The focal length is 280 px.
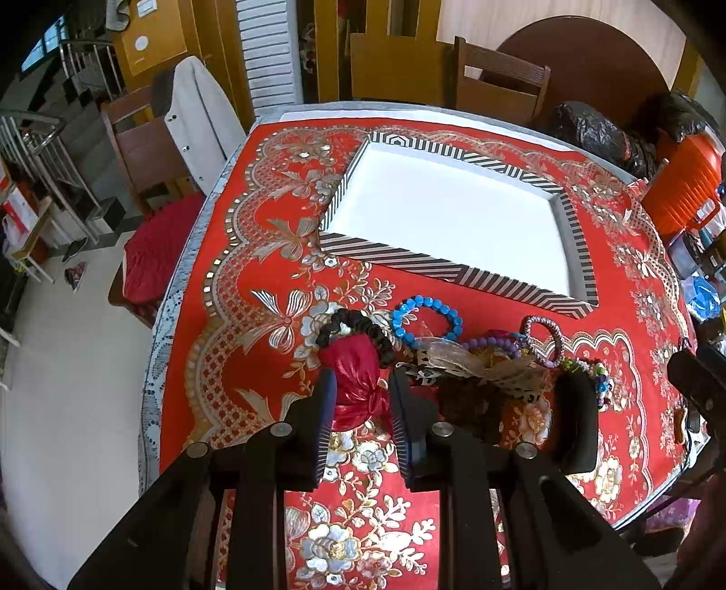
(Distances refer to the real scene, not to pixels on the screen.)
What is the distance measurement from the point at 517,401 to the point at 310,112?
619 millimetres

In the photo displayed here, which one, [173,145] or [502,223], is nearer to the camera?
[502,223]

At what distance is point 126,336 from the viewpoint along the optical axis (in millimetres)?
1015

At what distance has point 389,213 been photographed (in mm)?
330

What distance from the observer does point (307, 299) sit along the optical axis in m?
0.275

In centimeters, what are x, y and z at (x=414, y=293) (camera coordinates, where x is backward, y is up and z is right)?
(-28.2, 1.2, 5.2)

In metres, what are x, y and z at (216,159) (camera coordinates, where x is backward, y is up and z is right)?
(-0.718, 0.465, -0.474)

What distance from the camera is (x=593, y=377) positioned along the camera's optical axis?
20.9cm

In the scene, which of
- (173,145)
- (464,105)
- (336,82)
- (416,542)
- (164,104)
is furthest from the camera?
(336,82)

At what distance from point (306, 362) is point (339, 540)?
16.5 centimetres

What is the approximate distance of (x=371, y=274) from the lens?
0.954ft

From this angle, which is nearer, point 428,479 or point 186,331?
point 428,479

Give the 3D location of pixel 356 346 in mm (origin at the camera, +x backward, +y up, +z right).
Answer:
(-227, -34, -6)

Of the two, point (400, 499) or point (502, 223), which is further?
point (502, 223)

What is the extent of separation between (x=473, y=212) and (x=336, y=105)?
41.1 centimetres

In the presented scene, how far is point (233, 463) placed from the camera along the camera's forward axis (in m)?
0.067

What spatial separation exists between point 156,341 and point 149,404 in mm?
72

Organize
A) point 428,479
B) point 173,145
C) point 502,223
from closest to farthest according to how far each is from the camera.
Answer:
point 428,479 → point 502,223 → point 173,145

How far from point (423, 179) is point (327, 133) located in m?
0.211

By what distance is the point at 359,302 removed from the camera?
0.275 m

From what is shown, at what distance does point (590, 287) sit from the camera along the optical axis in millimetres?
262

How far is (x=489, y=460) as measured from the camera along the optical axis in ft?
0.222

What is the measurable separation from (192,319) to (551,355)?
1.285 feet
